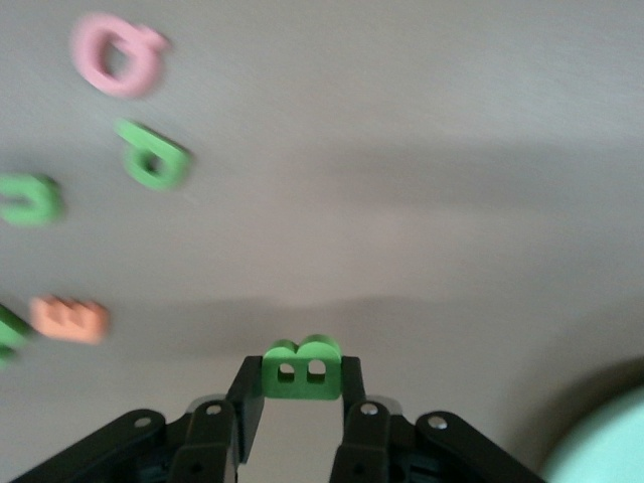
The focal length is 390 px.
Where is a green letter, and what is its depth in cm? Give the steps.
Pixel: (302, 367)
Edges: (262, 367), (340, 367)
Size in the image = 340 - 262 = 78 px
Real size ≈ 3.1 cm
Depth = focal length * real size / size in the image = 390 * 3.1 / 78 = 15.5 cm
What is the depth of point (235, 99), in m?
0.185
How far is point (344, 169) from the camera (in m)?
0.194
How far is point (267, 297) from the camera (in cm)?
21.3
